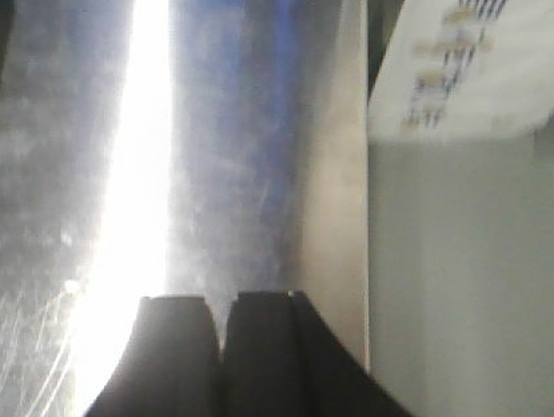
Given pixel x=256, y=55 and pixel x=419, y=368, return the one closer to the camera. Answer in JSON.
=> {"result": "pixel x=256, y=55"}
What distance is pixel x=387, y=115 from the camera at in cm? Answer in JSON.
=> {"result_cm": 107.9}
How far does pixel x=515, y=297 lie from the point of view of this shot in cm? Answer in JSON.
=> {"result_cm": 108.5}
Check if pixel x=55, y=344 is closer to camera than pixel x=434, y=341. Answer in JSON.
=> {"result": true}
Checking: how far is pixel x=445, y=237 from my camera right now in cm? Answer in JSON.
=> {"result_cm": 111.9}
